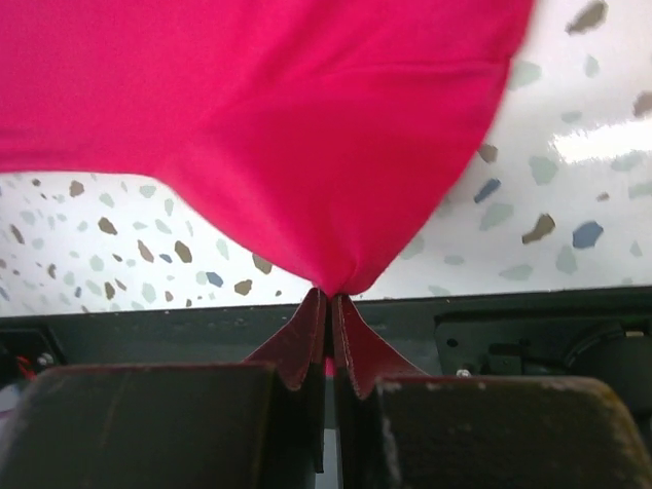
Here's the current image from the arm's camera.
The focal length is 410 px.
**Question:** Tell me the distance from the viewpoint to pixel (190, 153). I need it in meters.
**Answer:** approximately 0.264 meters

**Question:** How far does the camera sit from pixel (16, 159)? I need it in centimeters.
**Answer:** approximately 32.6 centimeters

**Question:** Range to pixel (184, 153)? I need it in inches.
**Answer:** approximately 10.5 inches

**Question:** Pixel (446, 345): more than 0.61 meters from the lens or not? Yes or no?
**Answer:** no

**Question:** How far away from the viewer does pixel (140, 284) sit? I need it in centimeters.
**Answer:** approximately 35.0 centimeters

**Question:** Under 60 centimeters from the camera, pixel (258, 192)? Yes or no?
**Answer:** yes

